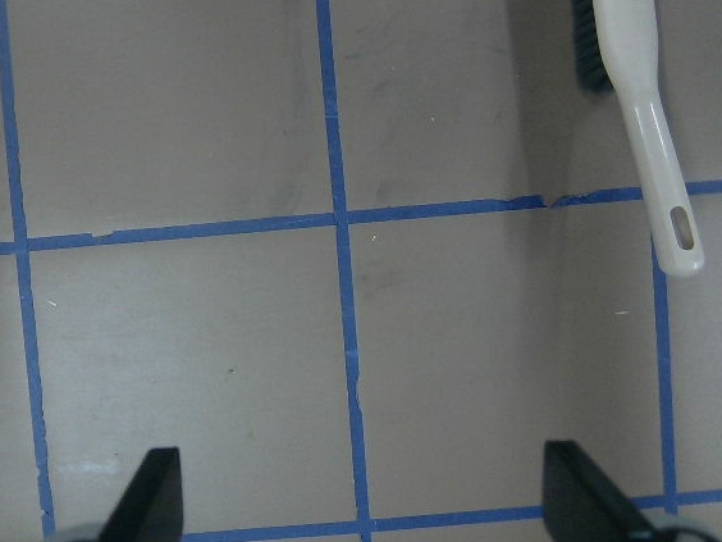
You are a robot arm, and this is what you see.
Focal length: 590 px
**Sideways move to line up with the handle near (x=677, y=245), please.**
right 20.7 centimeters

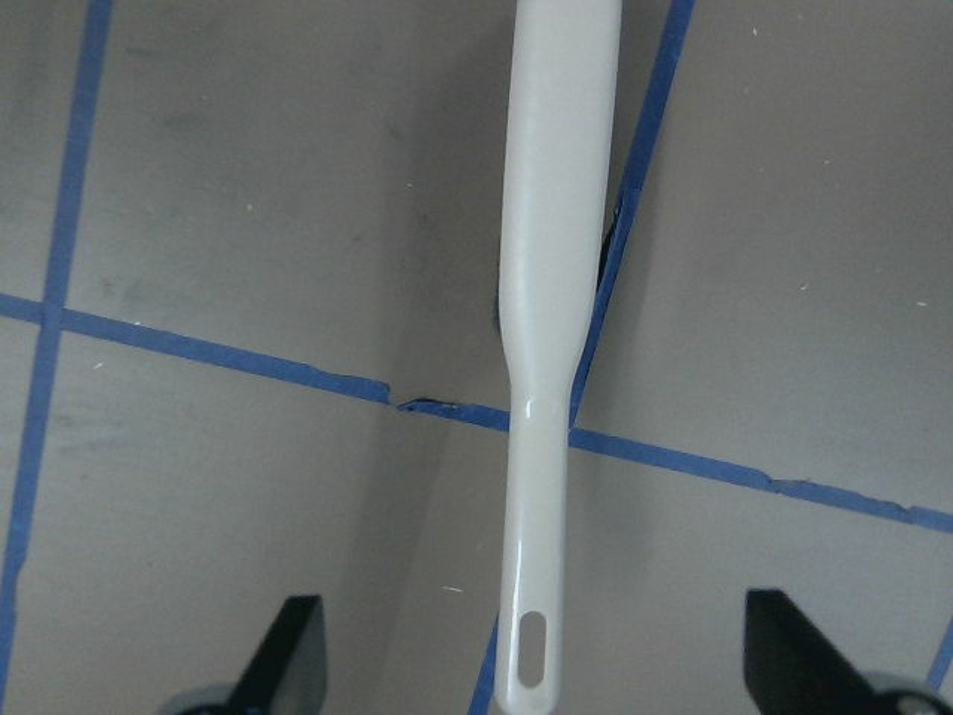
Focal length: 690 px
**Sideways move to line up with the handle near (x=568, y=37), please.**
right 1.7 centimeters

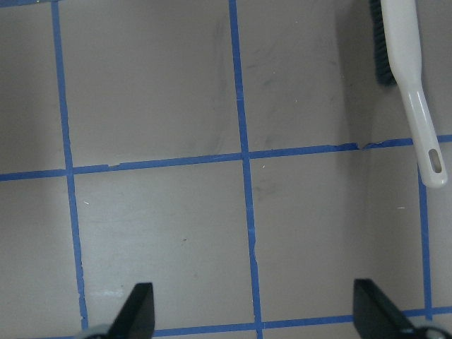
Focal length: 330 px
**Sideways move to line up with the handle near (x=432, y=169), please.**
right 21.1 centimeters

